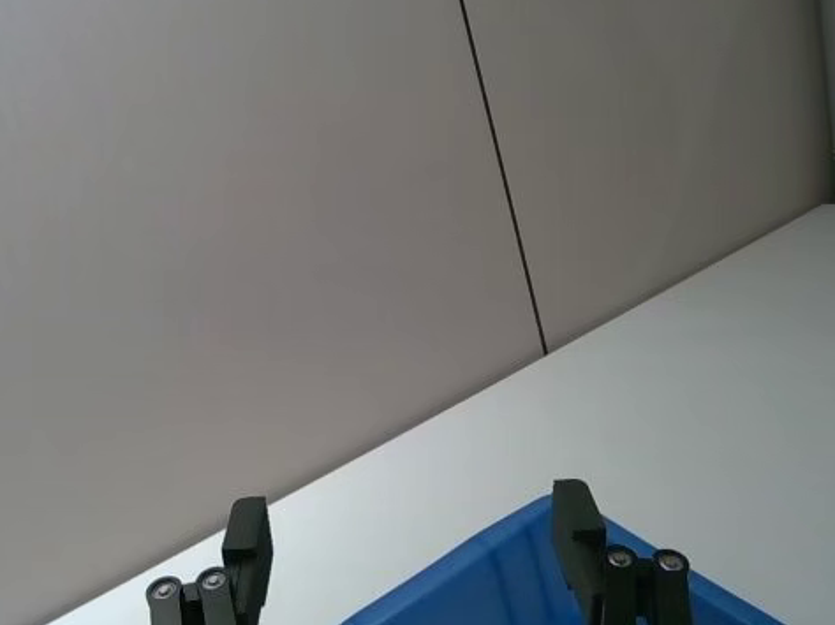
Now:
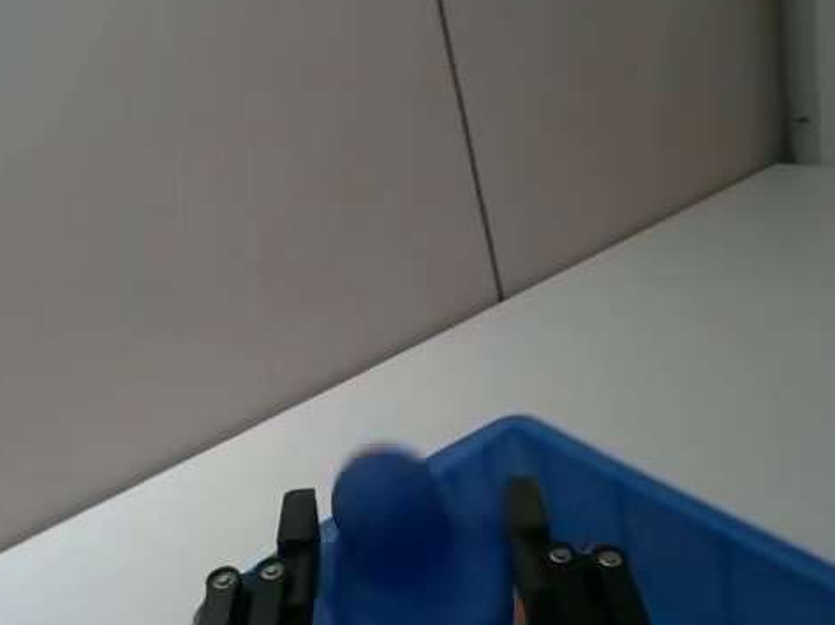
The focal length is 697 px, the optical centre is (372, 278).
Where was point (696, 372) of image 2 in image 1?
[737, 435]
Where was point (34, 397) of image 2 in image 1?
[105, 461]
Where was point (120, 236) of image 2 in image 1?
[182, 310]
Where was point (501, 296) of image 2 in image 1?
[544, 349]
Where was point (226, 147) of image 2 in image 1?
[278, 222]
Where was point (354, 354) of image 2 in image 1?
[402, 410]
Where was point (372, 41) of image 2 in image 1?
[414, 114]
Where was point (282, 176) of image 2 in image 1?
[331, 246]
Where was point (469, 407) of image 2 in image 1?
[513, 468]
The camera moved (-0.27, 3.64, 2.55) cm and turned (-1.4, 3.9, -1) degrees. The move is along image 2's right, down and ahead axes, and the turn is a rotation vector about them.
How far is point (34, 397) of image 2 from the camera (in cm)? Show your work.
Same point in image 1: (105, 461)
Lens distortion: small
With the camera's turn undone = (105, 461) rotated by (1.4, -3.9, 1) degrees = (48, 443)
Parallax in y = 443 - 397 = 46 px
Pixels from centre = 443 - 278 = 165 px
Depth = (focal length × move down - pixels from centre × move ahead) / parallax = (697 × 3.64 - 165 × 2.55) / 46 = (2537.08 - 420.75) / 46 = 2116.33 / 46 = 46.0 cm
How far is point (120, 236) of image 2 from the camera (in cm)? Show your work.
Same point in image 1: (182, 310)
Lens distortion: small
With the camera's turn undone = (182, 310) rotated by (1.4, -3.9, 1) degrees = (130, 290)
Parallax in y = 290 - 236 = 54 px
Pixels from centre = 290 - 278 = 12 px
Depth = (focal length × move down - pixels from centre × move ahead) / parallax = (697 × 3.64 - 12 × 2.55) / 54 = (2537.08 - 30.6) / 54 = 2506.48 / 54 = 46.4 cm
